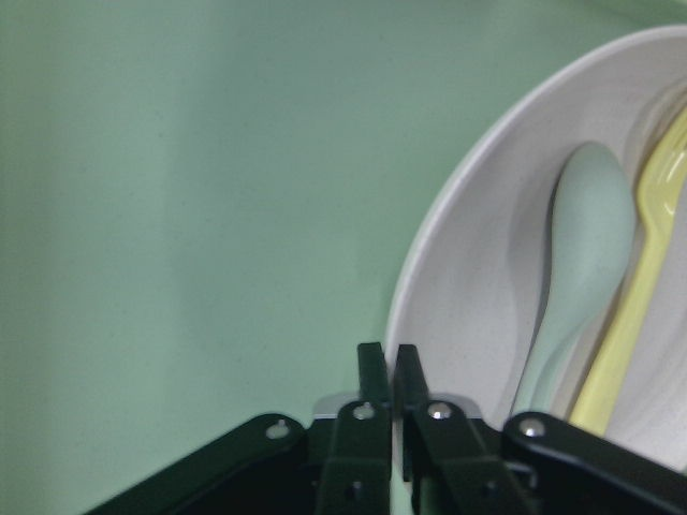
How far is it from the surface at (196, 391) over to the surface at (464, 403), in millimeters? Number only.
100
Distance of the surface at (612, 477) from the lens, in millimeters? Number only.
89
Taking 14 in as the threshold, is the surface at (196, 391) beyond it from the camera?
No.
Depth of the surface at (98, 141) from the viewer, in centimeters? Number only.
14.3
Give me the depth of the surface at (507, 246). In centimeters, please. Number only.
18.4
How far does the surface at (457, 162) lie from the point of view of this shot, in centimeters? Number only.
19.0
